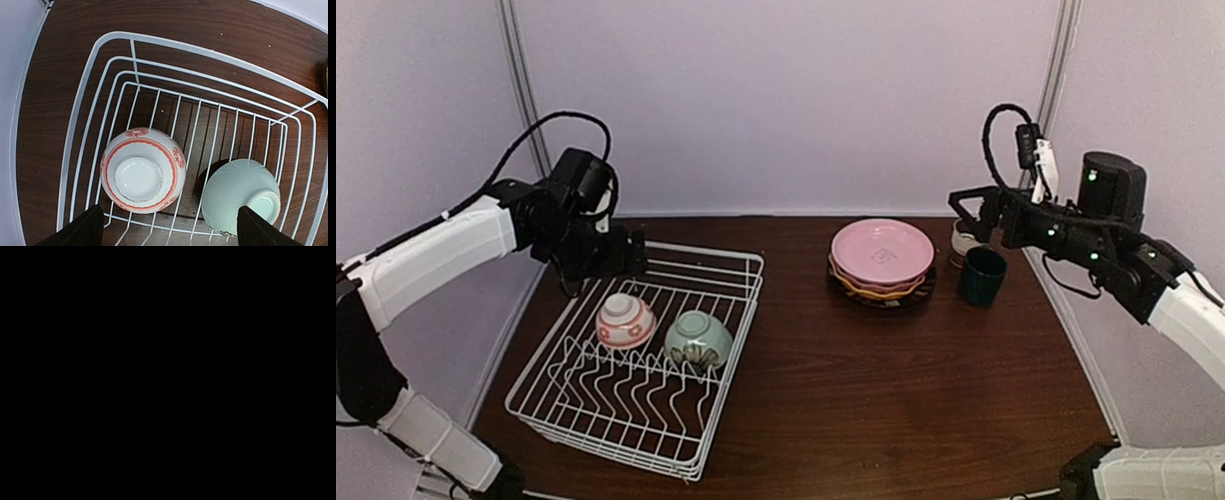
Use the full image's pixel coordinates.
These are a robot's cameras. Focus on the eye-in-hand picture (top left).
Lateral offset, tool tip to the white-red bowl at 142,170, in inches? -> left by 1.0
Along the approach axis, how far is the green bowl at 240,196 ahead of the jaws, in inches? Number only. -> 2.6
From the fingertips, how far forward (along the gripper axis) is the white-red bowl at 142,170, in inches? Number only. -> 2.6
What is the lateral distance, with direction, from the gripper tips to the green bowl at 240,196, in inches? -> right by 3.2
